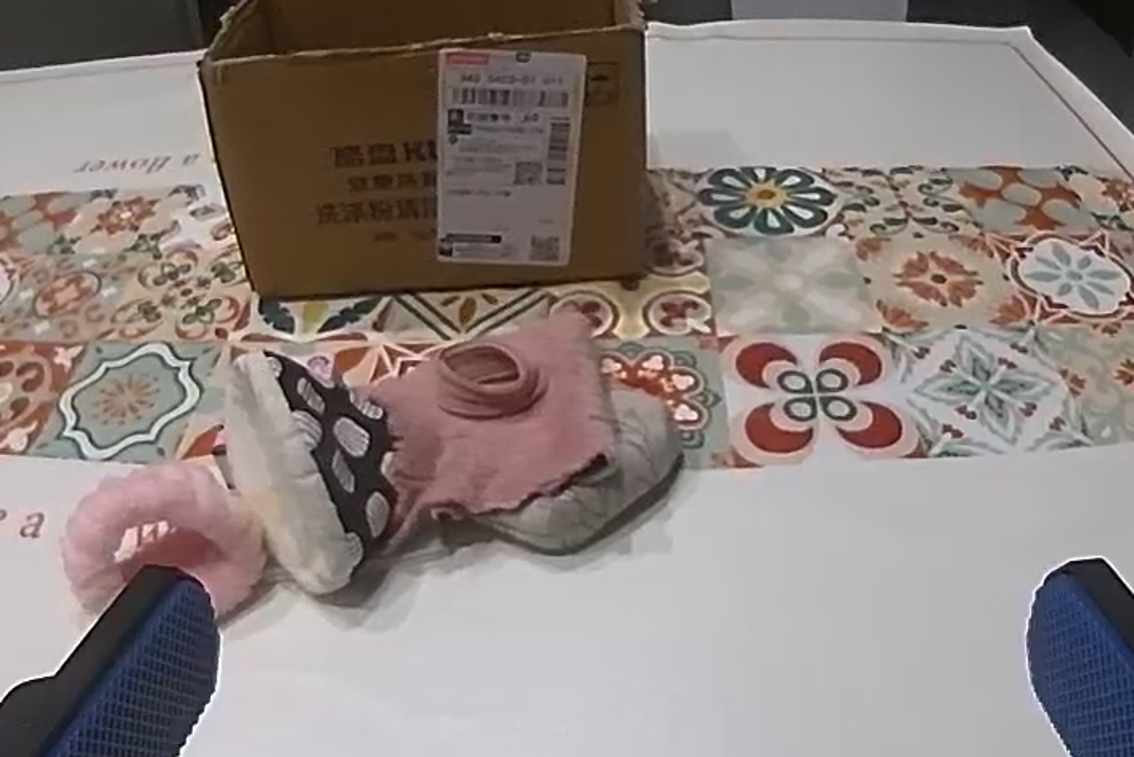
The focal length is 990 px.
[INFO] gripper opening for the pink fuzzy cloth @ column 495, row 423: 10 cm
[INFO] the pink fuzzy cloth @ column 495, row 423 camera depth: 44 cm
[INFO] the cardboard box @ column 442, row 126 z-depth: 50 cm
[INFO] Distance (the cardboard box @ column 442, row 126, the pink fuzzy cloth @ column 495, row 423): 16 cm
